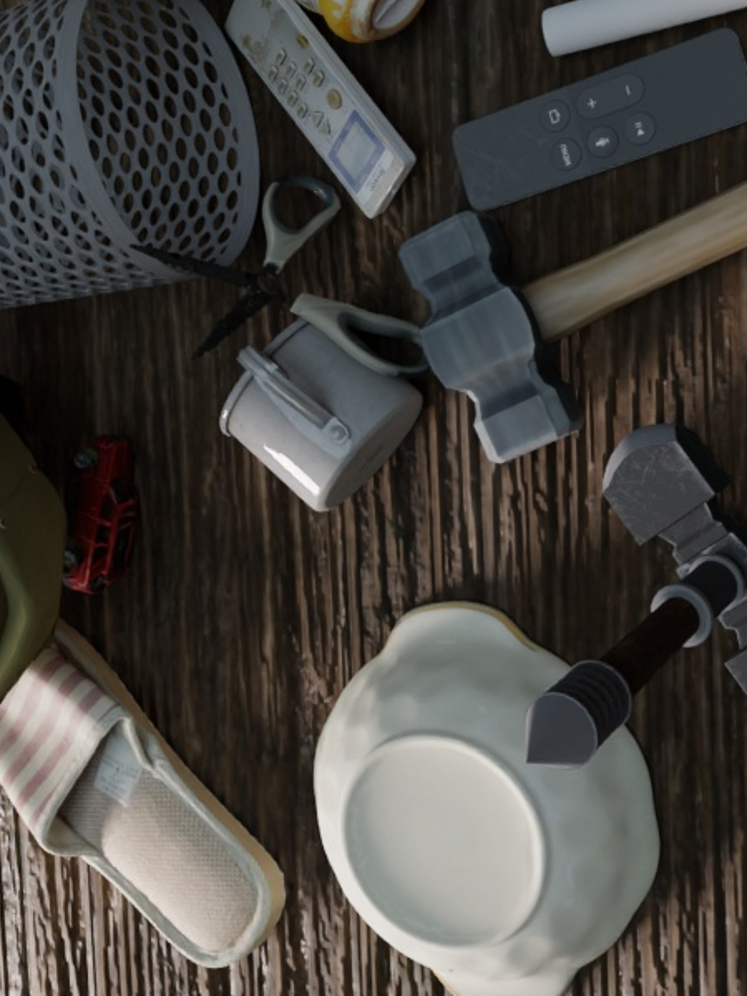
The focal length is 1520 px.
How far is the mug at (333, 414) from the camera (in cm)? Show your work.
Edges: (244, 348), (383, 464)
True size ≈ 9.0 cm
Apparent size = √((383 - 244)² + (464 - 348)²) = 181 px
Depth = focal length × true size / apparent size = 1520 × 9.0 / 181 = 75.6 cm
